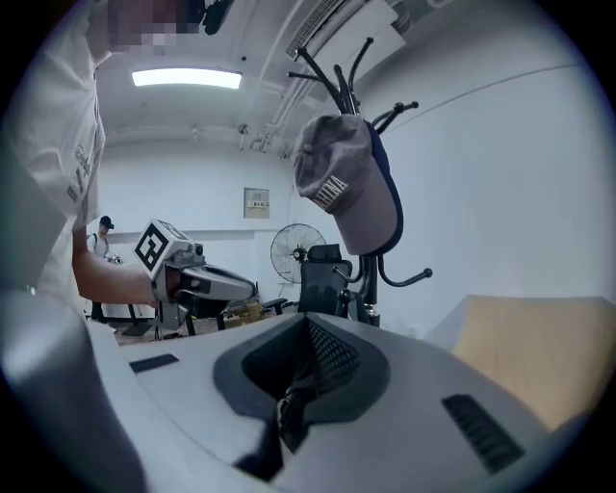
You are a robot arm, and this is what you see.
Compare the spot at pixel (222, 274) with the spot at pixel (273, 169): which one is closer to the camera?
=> spot at pixel (222, 274)
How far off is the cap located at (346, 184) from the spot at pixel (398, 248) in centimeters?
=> 115
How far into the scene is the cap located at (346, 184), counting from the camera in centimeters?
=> 20
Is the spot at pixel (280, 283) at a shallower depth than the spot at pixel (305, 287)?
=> no
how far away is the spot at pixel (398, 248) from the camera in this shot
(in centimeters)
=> 110
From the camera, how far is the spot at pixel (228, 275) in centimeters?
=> 20
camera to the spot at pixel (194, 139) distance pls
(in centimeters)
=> 171
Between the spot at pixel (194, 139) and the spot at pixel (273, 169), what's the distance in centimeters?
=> 152
